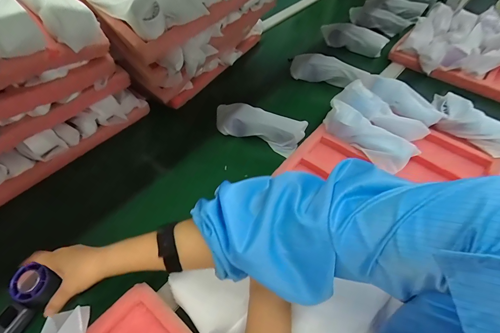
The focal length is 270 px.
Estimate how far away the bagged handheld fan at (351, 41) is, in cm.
83.5
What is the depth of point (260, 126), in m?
0.568
